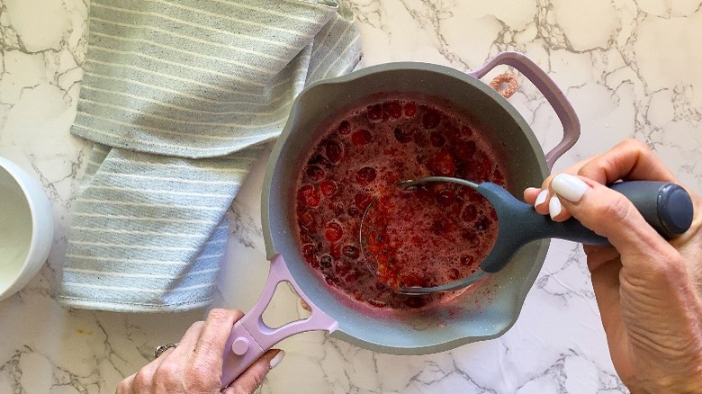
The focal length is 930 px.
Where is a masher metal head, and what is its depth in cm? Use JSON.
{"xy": [377, 245], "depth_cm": 67.3}
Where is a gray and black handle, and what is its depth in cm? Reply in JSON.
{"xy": [539, 226], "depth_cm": 52.9}
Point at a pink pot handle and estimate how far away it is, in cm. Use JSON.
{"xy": [263, 335], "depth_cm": 57.5}
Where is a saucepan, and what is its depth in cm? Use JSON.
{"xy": [368, 319], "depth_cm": 64.4}
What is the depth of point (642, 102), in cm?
68.5
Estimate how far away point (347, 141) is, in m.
0.673
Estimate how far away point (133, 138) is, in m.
0.658
